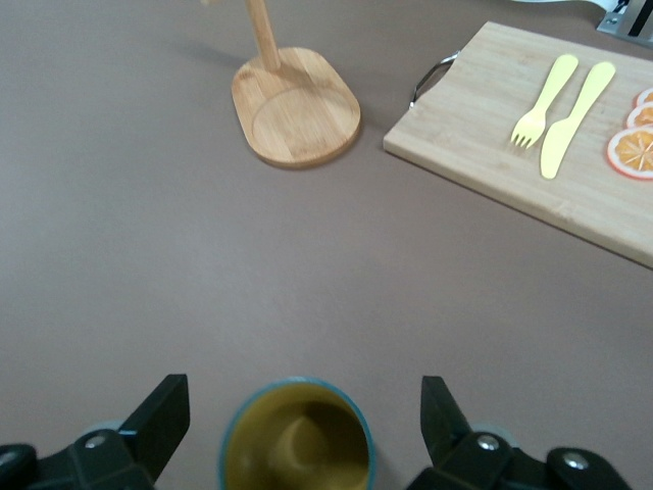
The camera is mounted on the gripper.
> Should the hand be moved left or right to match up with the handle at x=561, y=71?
right
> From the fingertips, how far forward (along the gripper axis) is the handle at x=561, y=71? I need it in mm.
280 mm
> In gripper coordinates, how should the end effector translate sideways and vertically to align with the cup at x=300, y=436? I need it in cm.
left by 1.1 cm; down by 8.5 cm
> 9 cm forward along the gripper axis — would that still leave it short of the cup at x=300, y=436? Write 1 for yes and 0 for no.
1
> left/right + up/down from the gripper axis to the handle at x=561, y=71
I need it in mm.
right by 260 mm; up by 230 mm
